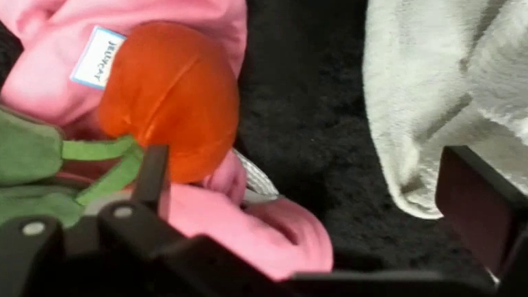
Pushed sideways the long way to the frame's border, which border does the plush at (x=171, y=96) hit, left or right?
right
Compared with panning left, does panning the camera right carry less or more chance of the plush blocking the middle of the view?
less
